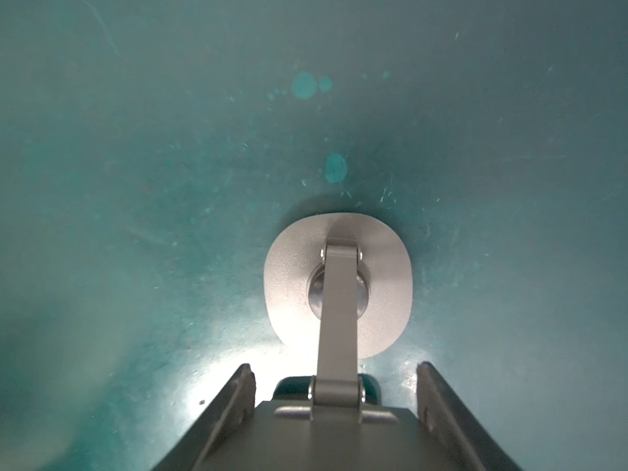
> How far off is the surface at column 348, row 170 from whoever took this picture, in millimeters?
around 145mm
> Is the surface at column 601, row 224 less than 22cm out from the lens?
yes
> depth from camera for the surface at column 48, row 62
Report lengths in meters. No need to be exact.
around 0.16m
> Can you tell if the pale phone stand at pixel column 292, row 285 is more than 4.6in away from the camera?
yes
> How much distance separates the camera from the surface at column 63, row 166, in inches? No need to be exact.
around 7in
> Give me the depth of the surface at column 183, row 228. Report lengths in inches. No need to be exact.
around 7in
